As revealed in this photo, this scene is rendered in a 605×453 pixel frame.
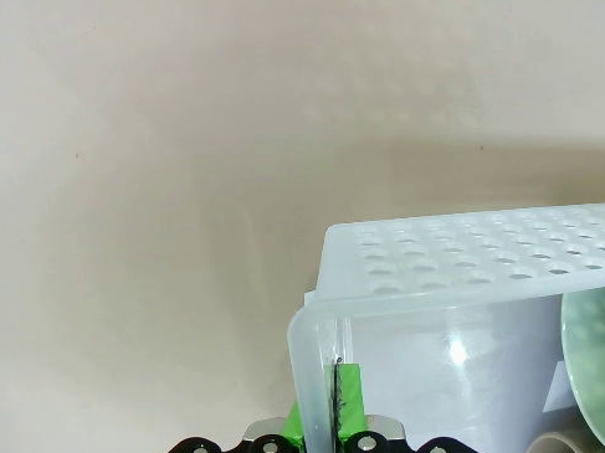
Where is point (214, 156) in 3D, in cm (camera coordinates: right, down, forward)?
(-3.8, -3.0, 19.1)

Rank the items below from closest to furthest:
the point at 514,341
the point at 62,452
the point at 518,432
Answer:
the point at 514,341, the point at 518,432, the point at 62,452

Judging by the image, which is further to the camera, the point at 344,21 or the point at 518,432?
the point at 518,432

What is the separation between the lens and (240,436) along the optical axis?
247mm

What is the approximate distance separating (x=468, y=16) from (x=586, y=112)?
65mm

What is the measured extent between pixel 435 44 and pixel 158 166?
0.425ft

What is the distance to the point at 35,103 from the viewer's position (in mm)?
191

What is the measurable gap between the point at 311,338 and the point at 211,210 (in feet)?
0.37

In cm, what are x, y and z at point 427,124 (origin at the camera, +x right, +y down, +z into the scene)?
(5.1, -4.2, 17.6)

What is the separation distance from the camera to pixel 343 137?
0.18m

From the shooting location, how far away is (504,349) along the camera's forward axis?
0.656 ft

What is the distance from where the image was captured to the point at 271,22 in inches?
6.65

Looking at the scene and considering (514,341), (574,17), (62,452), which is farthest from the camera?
(62,452)

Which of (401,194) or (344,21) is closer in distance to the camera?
(344,21)

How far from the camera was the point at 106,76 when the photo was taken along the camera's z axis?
0.18 metres

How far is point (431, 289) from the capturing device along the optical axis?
9.7 centimetres

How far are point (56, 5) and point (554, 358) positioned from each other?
0.30m

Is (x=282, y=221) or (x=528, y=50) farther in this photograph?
(x=282, y=221)

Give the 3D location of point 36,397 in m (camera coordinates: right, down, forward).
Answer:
(-0.192, 0.119, 0.267)

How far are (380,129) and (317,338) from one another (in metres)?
0.10

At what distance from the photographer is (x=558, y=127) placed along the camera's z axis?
0.17 metres

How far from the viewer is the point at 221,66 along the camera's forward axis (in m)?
0.18

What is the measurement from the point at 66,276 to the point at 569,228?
0.24 meters
